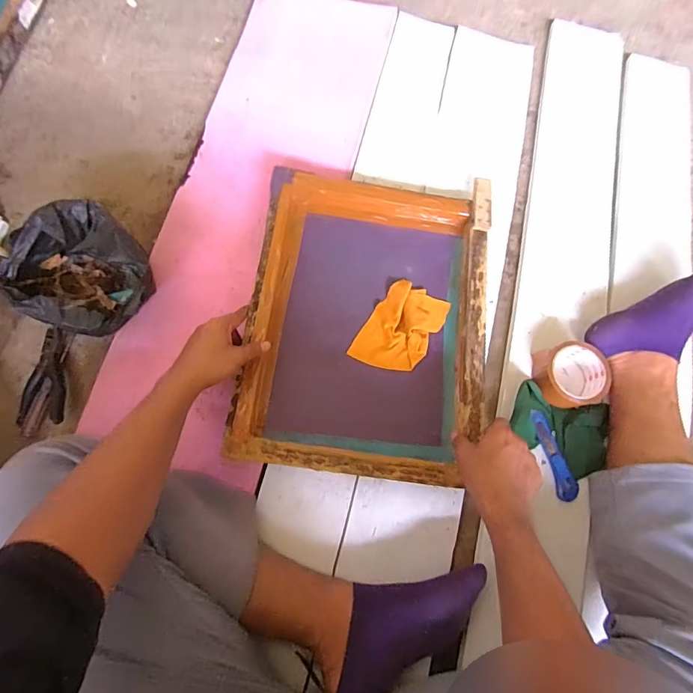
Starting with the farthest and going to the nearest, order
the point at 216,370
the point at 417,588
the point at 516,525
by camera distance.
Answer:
the point at 417,588 > the point at 216,370 > the point at 516,525

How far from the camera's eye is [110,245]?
1.793 feet

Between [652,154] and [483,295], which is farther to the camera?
[652,154]

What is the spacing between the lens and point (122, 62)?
2.502 feet

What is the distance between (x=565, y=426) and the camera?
0.638 meters

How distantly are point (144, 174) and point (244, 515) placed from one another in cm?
57.6

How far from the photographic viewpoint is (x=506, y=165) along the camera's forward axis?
75.7 cm

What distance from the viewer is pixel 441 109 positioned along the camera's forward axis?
2.544ft

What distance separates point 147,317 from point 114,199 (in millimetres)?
213

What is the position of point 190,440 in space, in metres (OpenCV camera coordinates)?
(-0.227, 0.136, 0.615)

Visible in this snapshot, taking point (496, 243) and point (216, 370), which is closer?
point (216, 370)

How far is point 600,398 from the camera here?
618mm

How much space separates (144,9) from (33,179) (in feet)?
1.292

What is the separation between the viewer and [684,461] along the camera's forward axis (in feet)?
1.766

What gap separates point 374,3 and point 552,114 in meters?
0.396

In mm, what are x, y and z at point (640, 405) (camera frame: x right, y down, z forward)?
(410, 83, 591)

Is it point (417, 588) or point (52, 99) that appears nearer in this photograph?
point (417, 588)

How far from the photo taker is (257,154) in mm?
730

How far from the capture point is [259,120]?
73.9cm

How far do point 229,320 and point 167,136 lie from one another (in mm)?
405

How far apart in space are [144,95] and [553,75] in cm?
75.1

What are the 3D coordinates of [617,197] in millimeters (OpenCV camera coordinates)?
(473, -260, 740)

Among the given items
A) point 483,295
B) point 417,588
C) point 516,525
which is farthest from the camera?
point 483,295
